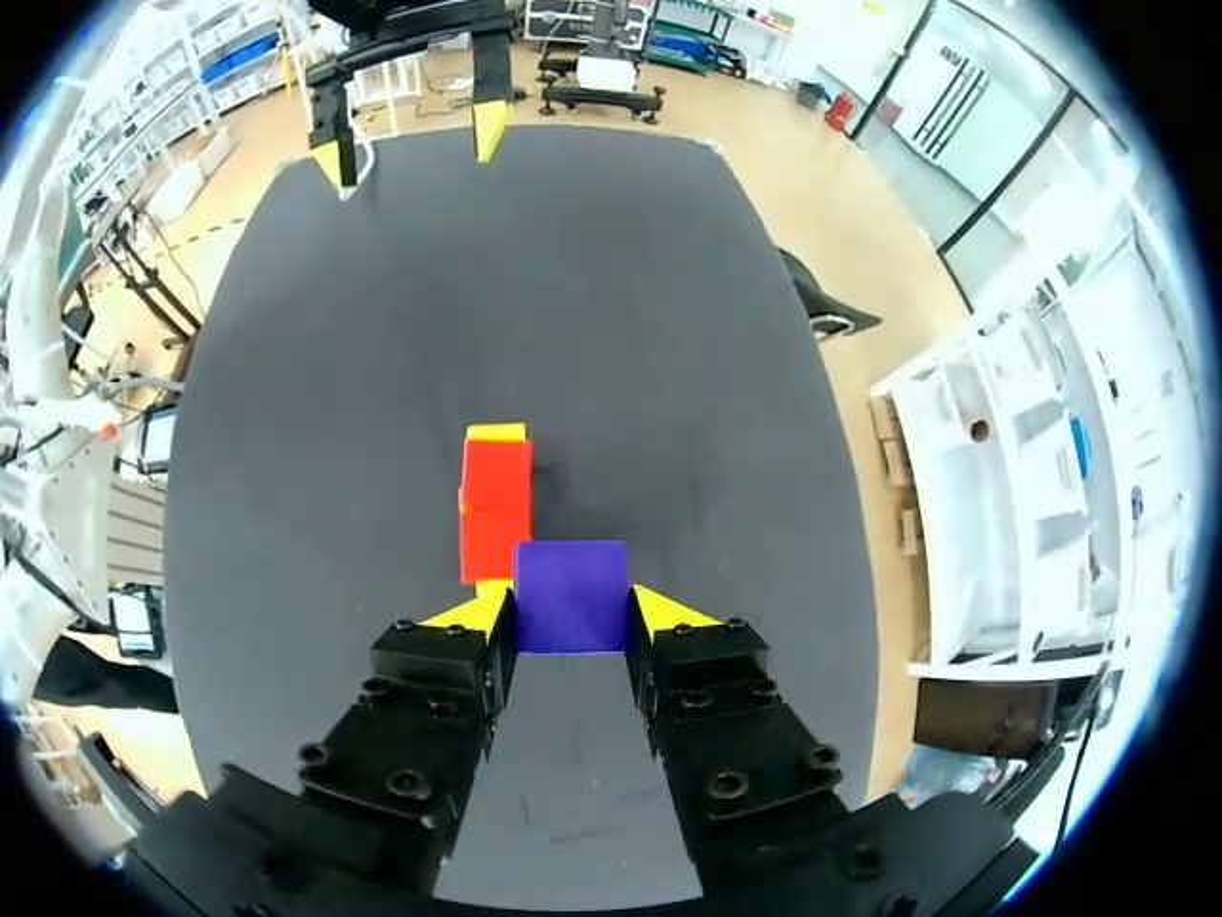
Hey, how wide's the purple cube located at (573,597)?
Best guess: 3.5 cm.
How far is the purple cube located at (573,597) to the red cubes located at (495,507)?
Straight line: 5.7 cm.
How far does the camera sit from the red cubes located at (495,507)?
The red cubes located at (495,507) sits about 16.0 cm away.
